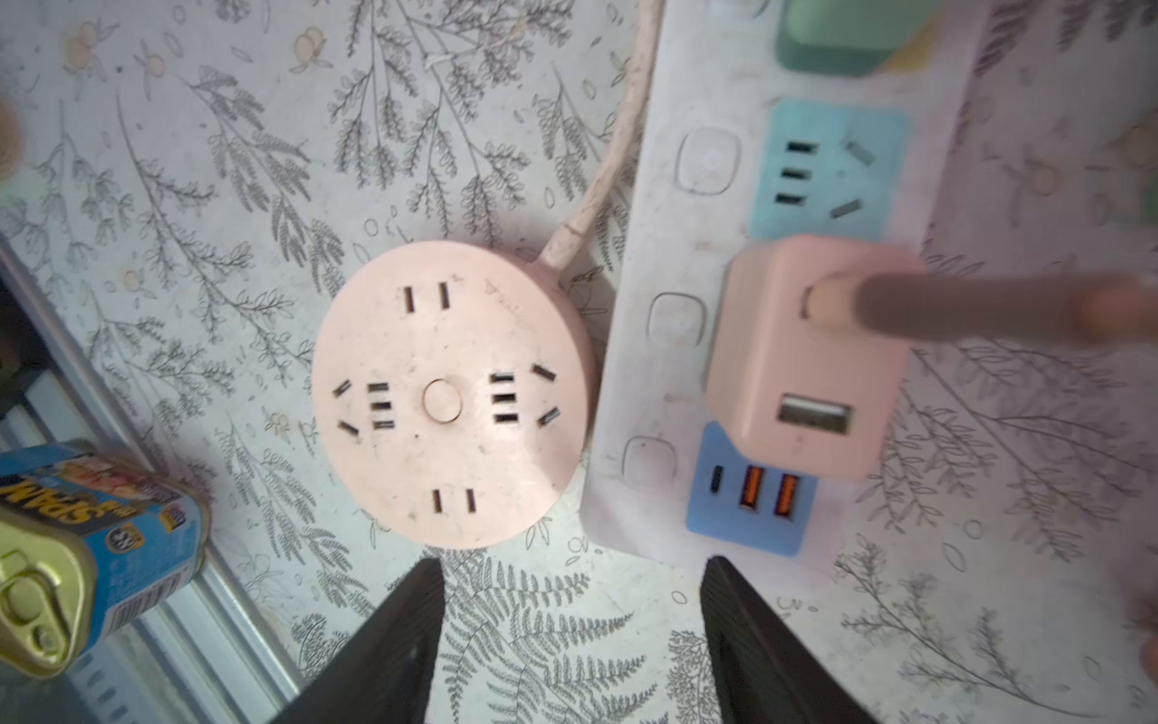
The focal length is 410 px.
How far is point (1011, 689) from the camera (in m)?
0.144
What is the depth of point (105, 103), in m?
0.181
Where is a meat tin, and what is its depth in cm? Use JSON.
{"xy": [93, 546], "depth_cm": 15.7}
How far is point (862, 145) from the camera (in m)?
0.105
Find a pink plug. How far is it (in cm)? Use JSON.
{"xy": [807, 364], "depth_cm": 7.1}
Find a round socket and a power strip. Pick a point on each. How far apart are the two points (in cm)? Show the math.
Round socket: at (450, 396), depth ≈ 13.8 cm
Power strip: at (664, 250), depth ≈ 11.8 cm
Offset across the image ≈ 7.9 cm
Depth offset = 13.8 - 11.8 = 2.0 cm
Distance = √(offset across the image² + depth offset²) = √(7.9² + 2.0²) = 8.1 cm
